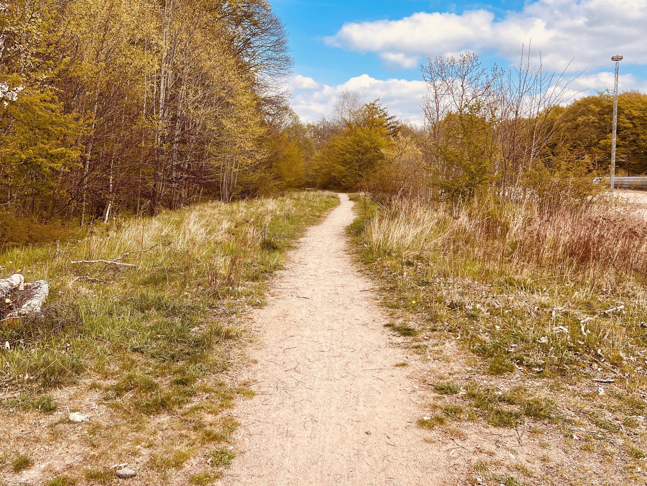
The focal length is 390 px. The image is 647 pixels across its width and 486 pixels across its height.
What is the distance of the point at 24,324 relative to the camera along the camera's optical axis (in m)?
4.17

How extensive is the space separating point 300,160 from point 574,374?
83.9 ft

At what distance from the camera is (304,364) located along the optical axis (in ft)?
14.3

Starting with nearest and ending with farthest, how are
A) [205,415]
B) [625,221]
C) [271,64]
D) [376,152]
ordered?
[205,415] < [625,221] < [271,64] < [376,152]

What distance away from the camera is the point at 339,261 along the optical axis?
350 inches

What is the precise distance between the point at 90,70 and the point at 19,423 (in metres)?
9.12

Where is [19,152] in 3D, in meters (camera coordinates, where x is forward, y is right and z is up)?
(6.88, -5.70, 1.69)

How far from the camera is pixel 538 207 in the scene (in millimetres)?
9771

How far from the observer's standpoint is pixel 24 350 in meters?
3.79

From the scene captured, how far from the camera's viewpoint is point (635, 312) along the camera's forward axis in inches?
198

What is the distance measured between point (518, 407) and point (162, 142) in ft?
44.6

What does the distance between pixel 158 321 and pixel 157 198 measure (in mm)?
10078

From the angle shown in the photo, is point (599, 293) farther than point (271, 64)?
No

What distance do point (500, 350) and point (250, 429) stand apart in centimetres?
294

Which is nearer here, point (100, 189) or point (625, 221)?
point (625, 221)

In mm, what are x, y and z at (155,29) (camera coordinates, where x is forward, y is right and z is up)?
(12150, -5536, 6999)

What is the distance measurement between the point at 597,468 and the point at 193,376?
3333mm

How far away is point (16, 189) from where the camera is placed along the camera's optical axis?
27.1ft

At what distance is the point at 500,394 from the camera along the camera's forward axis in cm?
376

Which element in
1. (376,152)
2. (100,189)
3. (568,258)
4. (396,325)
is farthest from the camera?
(376,152)

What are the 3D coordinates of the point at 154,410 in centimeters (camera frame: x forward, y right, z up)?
(327, -144, -141)

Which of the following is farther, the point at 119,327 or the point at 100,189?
the point at 100,189

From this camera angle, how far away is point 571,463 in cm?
289
